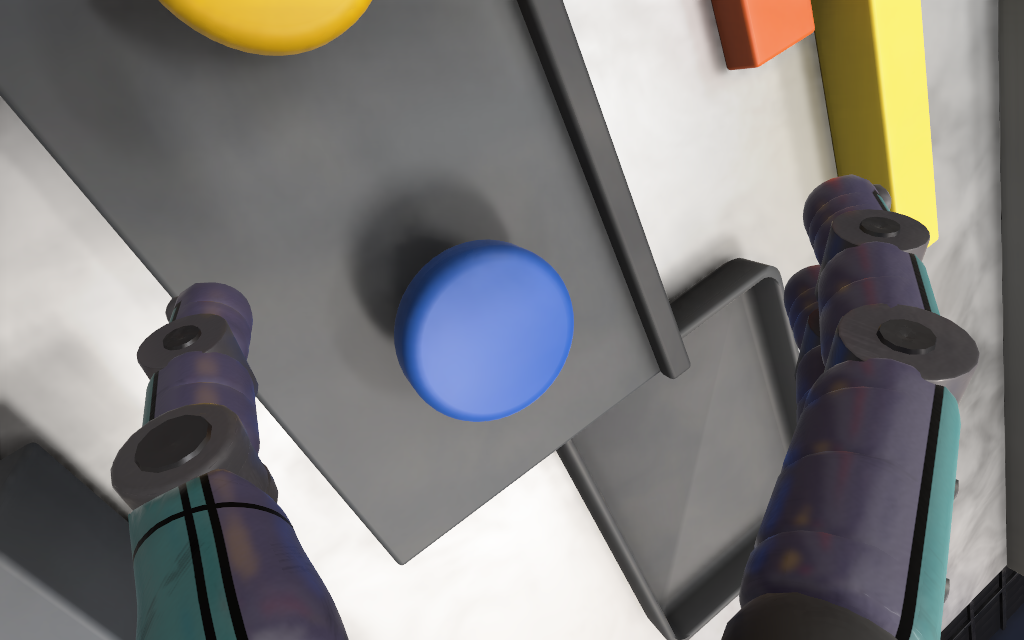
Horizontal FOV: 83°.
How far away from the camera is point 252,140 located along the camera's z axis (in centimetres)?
14.0

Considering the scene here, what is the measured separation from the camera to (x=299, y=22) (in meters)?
0.109

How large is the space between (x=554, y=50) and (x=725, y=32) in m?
0.123

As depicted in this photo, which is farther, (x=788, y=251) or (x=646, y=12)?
(x=788, y=251)

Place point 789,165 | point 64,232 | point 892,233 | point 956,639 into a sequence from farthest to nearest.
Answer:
point 956,639, point 789,165, point 64,232, point 892,233

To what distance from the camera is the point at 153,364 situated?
3.05 inches

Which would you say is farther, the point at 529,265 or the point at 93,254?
the point at 93,254

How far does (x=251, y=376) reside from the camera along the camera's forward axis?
88 mm

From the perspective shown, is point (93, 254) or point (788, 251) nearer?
point (93, 254)

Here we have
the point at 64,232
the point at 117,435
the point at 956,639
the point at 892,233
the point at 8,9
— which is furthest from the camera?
the point at 956,639

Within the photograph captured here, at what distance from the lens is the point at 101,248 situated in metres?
0.175

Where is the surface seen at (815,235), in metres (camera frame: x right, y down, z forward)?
(0.043, -0.012, 0.082)

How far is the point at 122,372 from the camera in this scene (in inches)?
7.36

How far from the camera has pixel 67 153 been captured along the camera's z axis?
0.125 metres

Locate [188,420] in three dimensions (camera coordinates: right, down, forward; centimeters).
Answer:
(-3.7, 1.1, 6.6)

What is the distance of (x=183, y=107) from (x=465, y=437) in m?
0.120

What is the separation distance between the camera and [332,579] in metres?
0.243

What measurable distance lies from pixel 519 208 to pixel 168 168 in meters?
0.091

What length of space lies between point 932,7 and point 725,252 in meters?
0.167

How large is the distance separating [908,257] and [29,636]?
0.204 metres

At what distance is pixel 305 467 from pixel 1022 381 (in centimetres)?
50.3

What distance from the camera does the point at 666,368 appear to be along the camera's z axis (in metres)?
0.212

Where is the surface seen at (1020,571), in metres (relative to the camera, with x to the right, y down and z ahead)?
(0.478, 0.236, 0.547)
